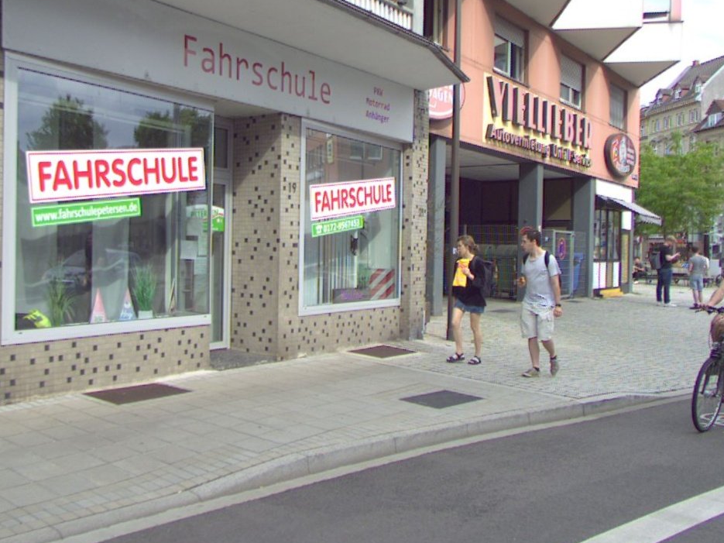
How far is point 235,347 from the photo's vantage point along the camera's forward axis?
9683 millimetres

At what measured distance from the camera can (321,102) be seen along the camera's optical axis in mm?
9901

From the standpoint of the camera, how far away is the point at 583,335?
46.4 feet

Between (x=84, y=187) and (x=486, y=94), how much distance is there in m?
12.2

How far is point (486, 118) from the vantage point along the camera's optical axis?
17486mm

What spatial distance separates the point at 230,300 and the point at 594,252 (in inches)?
669

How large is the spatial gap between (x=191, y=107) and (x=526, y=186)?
44.9 ft

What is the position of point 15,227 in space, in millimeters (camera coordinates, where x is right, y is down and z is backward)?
(-2953, -359, -6204)

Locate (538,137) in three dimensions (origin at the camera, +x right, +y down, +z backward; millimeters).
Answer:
(4237, -3164, -19730)

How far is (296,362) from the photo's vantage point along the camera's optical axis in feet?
30.3

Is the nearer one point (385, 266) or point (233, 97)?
point (233, 97)

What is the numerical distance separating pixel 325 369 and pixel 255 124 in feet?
10.1

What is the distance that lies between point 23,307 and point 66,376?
0.93 m

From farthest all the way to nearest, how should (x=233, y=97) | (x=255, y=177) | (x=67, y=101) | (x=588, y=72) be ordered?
(x=588, y=72)
(x=255, y=177)
(x=233, y=97)
(x=67, y=101)

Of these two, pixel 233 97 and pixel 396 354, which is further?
pixel 396 354

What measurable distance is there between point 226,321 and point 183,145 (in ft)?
8.31

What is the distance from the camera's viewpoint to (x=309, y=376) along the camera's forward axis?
835 centimetres

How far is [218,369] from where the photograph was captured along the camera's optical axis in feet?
27.6

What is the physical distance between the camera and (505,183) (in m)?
25.9

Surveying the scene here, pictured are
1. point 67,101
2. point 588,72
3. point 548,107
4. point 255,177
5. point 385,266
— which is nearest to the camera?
point 67,101

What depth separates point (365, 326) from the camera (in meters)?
11.2

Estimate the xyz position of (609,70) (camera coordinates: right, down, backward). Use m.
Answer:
(7.37, -5.88, -24.78)

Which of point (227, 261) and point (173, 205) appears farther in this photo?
point (227, 261)
